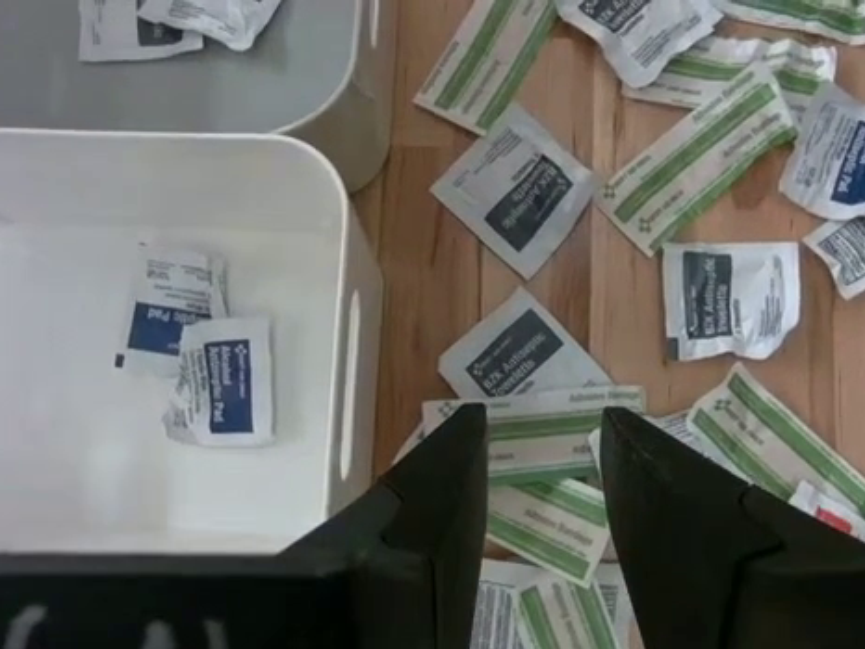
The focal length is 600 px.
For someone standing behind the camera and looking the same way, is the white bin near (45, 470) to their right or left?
left
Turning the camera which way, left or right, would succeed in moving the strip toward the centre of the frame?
right
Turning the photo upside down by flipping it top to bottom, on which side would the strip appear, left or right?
right
